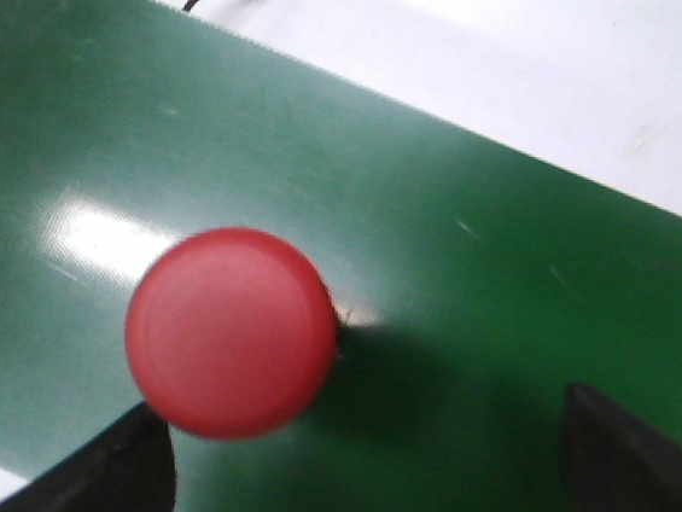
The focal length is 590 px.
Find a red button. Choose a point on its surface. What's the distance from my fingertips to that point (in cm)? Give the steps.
Where the fingertips would meet: pixel (375, 439), depth ≈ 11.7 cm
Red button: pixel (232, 314), depth ≈ 8.3 cm
Ahead = object depth − fingertip depth = 8.3 − 11.7 = -3.4 cm
Right of the fingertips ≈ -2.1 cm
Down from the fingertips ≈ -2.7 cm
Total distance = √(ahead² + right² + down²) = √((-3.4)² + (-2.1)² + (-2.7)²) = 4.8 cm
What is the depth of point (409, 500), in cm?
17.6
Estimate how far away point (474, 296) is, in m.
0.184
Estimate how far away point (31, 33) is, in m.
0.190
